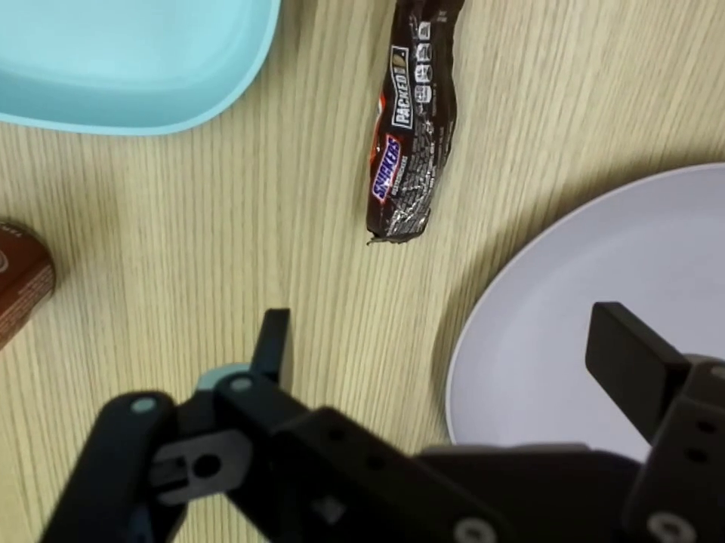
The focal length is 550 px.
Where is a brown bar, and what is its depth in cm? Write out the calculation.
Location: (419, 128)
Edge pixels: (377, 115), (454, 128)
Span in pixels = sqrt((454 - 377)^2 + (128 - 115)^2) = 78 px
Real span ≈ 3.7 cm
Distance = focal length * real span / span in pixels = 550 * 3.7 / 78 = 26.1 cm
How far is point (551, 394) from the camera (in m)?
0.34
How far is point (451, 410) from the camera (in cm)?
33.4
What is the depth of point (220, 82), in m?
0.25
